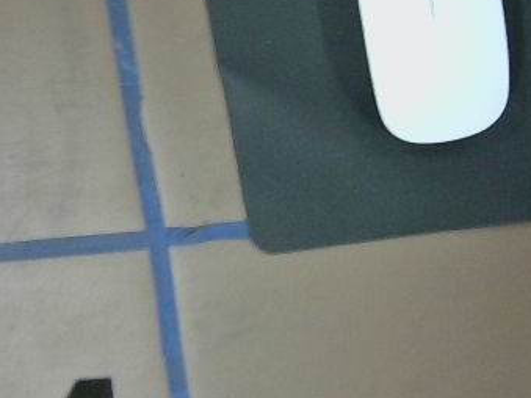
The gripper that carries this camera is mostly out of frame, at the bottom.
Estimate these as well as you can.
### what sideways move puts the gripper in line with the mouse at pixel x=433, y=11?
Right 5.0 centimeters.

### From where this photo was taken, how far away is the mouse at pixel x=433, y=11?
About 29.6 centimeters.

